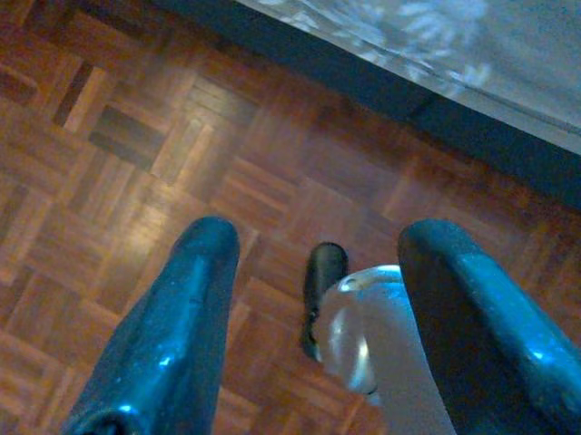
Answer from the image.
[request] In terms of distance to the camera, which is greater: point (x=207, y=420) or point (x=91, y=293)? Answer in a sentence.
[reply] Of point (x=207, y=420) and point (x=91, y=293), the one with the larger depth is point (x=91, y=293).
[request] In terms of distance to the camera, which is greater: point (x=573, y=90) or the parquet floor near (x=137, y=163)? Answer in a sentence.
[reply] Of point (x=573, y=90) and the parquet floor near (x=137, y=163), the one with the larger depth is the parquet floor near (x=137, y=163).
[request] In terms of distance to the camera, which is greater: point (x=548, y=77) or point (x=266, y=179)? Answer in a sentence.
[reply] Of point (x=548, y=77) and point (x=266, y=179), the one with the larger depth is point (x=266, y=179).
